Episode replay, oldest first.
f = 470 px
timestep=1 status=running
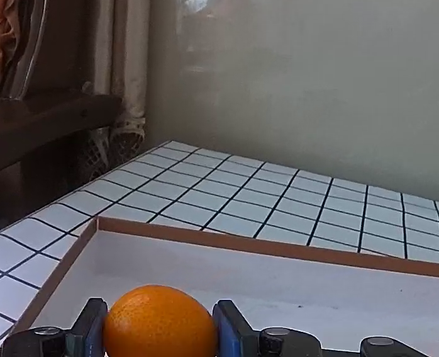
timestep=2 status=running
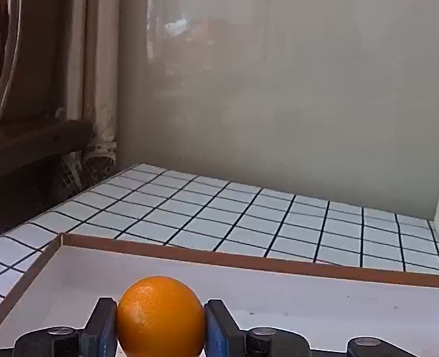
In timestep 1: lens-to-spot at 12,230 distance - 0.370m
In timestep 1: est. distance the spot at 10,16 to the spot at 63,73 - 0.107m
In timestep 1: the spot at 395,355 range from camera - 0.090m
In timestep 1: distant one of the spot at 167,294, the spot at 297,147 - the spot at 297,147
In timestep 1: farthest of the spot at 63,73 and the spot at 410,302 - the spot at 63,73
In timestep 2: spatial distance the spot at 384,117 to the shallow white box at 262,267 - 0.372m
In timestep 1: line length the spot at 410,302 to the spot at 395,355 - 0.248m
